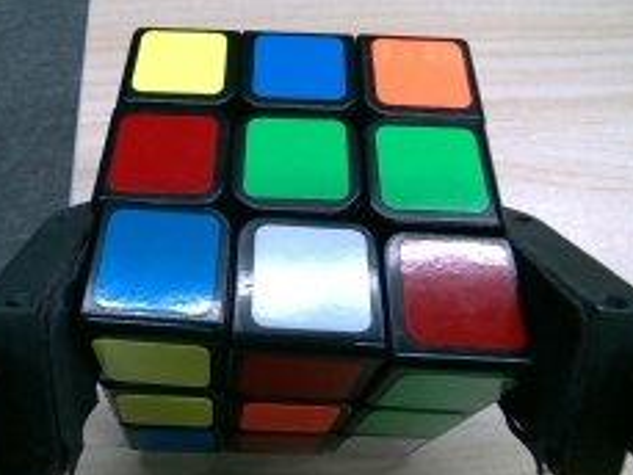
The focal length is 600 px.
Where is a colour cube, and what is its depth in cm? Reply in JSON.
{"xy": [299, 324], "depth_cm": 6.8}
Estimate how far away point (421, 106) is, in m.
0.085
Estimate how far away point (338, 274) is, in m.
0.071
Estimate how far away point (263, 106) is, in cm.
8.6
